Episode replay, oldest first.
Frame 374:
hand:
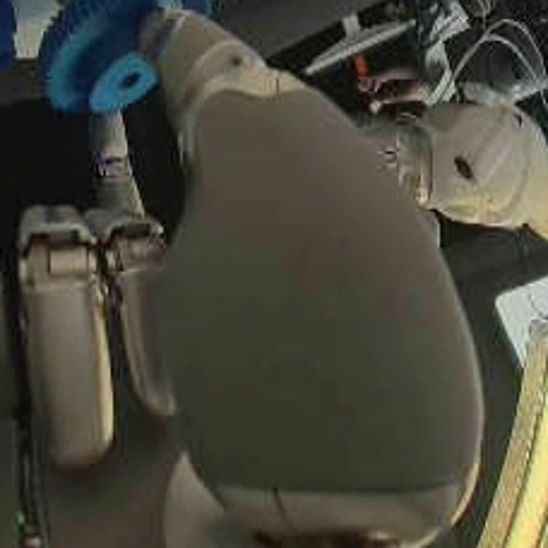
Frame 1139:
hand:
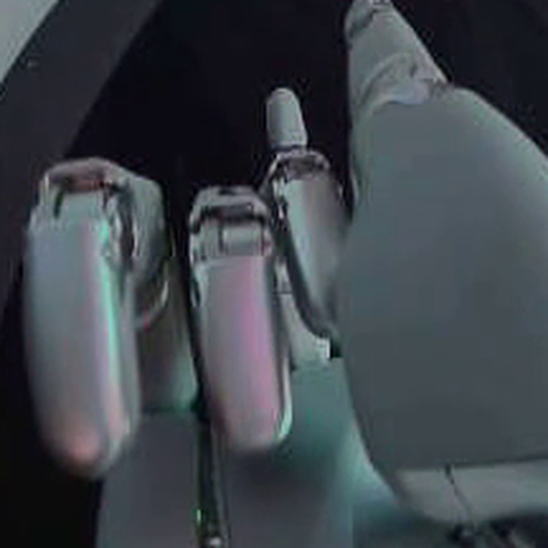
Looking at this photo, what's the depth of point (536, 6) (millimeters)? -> 617
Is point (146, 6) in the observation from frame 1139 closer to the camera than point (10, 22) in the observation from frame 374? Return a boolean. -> False
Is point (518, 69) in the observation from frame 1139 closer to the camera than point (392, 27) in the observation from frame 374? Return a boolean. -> True
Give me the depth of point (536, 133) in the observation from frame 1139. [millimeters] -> 603
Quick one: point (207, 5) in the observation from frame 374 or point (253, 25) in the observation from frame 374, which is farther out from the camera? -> point (253, 25) in the observation from frame 374
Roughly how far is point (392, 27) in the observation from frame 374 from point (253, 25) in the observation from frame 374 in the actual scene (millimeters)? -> 1235
